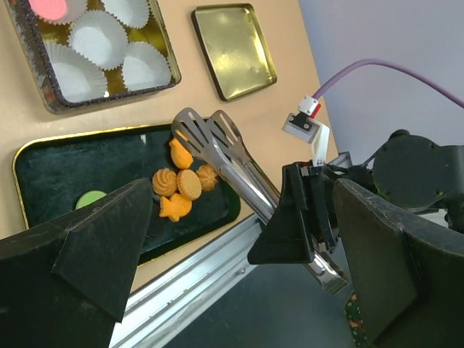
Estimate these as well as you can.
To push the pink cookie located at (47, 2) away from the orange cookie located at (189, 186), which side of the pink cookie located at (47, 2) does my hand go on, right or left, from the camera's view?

right

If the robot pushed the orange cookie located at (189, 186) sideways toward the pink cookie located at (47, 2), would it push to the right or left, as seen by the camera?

left

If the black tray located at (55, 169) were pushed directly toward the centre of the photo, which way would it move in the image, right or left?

right

